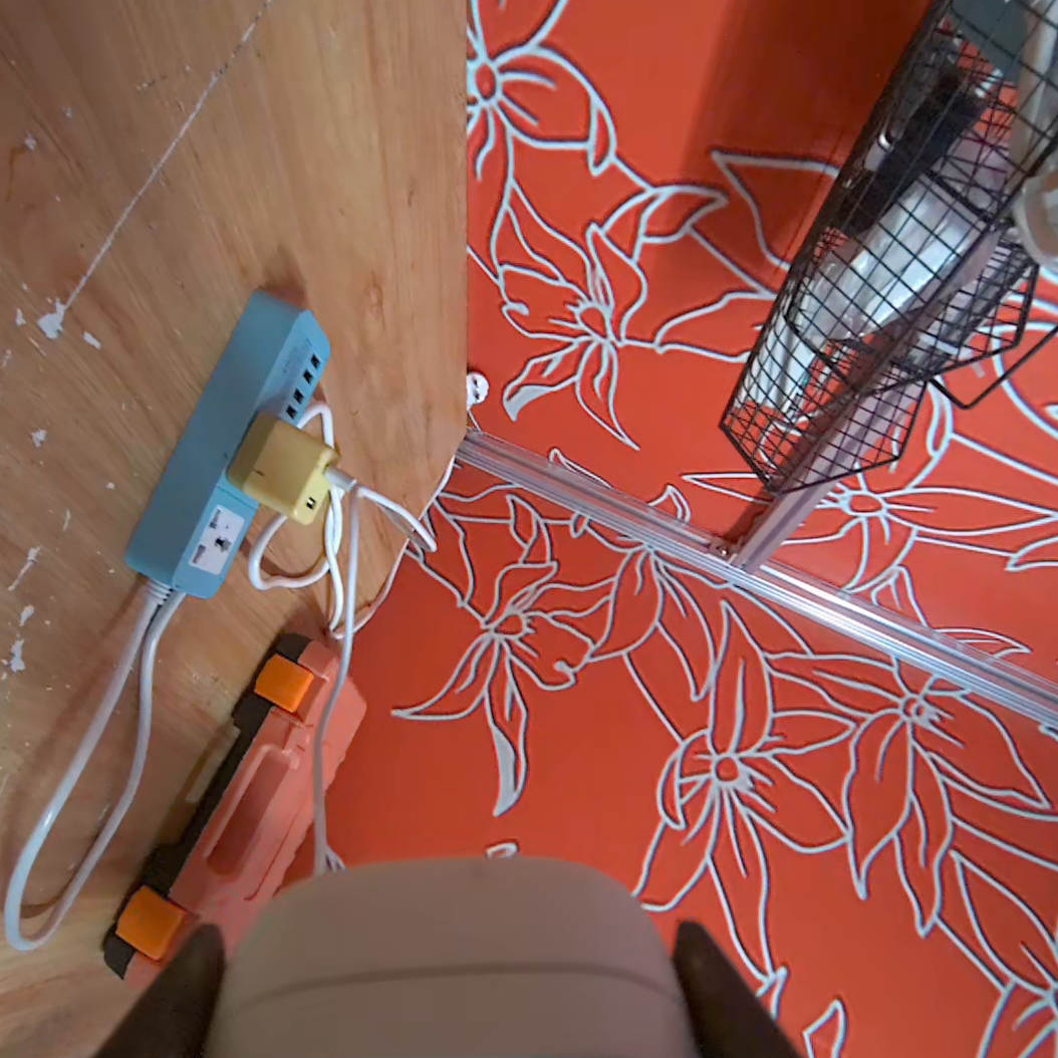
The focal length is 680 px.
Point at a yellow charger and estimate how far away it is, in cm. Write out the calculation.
Position in the image: (281, 467)
Endpoints: (239, 447), (330, 490)
Size in the image = sqrt((330 - 239)^2 + (490 - 447)^2) = 101 px
True size: about 5.2 cm
Depth = focal length * true size / size in the image = 680 * 5.2 / 101 = 35.0 cm
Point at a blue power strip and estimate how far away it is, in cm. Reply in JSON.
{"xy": [216, 464], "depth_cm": 35.5}
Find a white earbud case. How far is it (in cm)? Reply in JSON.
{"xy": [450, 995], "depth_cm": 6.8}
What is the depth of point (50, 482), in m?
0.29
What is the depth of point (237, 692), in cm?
55.5
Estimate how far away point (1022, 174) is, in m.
0.27
